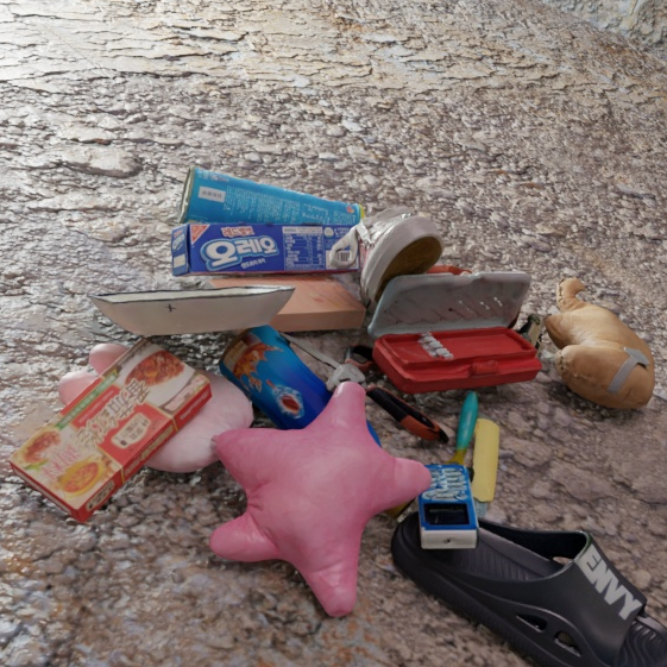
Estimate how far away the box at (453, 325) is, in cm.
115.6
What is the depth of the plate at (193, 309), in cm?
100.7
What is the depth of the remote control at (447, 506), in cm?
94.7
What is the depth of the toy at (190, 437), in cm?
95.4
